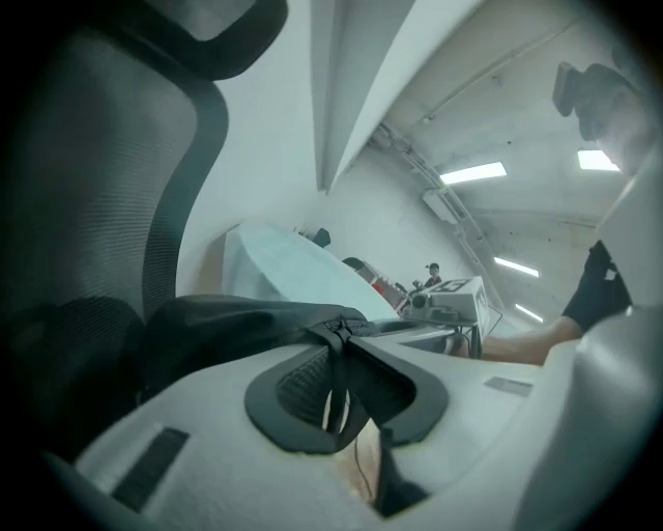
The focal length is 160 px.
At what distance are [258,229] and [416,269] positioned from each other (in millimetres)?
4224

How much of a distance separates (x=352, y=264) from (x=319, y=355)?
2533 mm

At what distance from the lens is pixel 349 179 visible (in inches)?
134.28

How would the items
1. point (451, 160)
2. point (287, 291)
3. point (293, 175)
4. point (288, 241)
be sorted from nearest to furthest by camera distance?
point (287, 291)
point (288, 241)
point (293, 175)
point (451, 160)

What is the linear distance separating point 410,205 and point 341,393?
434.5 centimetres

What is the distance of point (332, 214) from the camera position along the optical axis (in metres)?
3.548

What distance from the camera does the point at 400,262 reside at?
3.905 meters

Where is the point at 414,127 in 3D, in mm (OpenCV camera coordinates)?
(1467, -2505, 2103)

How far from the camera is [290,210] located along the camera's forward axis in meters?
1.601

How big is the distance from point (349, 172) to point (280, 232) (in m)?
3.273

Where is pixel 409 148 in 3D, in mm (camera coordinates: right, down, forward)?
(1543, -2371, 2582)

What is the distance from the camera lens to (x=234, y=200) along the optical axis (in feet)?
1.693

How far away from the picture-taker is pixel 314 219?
3539 millimetres

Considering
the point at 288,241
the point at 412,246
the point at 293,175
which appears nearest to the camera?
the point at 288,241

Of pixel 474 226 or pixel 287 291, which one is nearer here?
pixel 287 291

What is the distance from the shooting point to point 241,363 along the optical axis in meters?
0.065

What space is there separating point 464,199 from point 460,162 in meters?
1.131

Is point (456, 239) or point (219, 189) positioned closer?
point (219, 189)

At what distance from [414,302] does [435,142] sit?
3456mm

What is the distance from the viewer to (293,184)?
1138mm

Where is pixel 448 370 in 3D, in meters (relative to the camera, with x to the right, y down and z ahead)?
(0.049, 0.046, 0.051)

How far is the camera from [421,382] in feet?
0.159

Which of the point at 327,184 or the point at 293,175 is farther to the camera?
the point at 327,184
